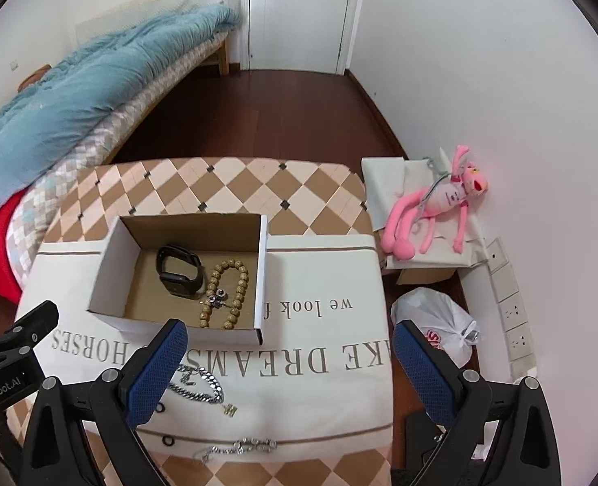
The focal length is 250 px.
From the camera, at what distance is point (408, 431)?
0.523 metres

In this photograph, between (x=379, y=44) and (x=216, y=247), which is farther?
(x=379, y=44)

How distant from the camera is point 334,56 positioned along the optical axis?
1.782 metres

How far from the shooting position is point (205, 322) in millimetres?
250

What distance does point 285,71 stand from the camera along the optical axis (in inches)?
73.99

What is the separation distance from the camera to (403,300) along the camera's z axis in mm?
700

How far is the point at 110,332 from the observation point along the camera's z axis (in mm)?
228

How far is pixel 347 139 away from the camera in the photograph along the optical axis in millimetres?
1287

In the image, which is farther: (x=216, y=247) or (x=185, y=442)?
(x=216, y=247)

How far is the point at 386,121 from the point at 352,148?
1.135ft

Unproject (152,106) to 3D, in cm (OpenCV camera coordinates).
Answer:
(-52.6, -50.3, 69.9)

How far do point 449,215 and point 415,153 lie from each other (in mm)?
461

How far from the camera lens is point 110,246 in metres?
0.222

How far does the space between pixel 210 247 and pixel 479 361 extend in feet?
2.719

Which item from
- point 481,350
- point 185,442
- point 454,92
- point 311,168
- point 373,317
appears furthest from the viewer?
point 454,92

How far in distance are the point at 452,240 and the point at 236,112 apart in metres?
1.341

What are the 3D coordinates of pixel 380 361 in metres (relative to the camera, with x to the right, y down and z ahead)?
(0.093, 0.132, 0.250)

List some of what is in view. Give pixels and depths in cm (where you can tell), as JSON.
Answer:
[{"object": "watch", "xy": [180, 271]}, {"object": "box", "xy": [110, 258], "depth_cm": 22.1}, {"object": "table", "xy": [316, 193], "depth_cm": 38.0}, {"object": "silver chain", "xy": [200, 385]}]
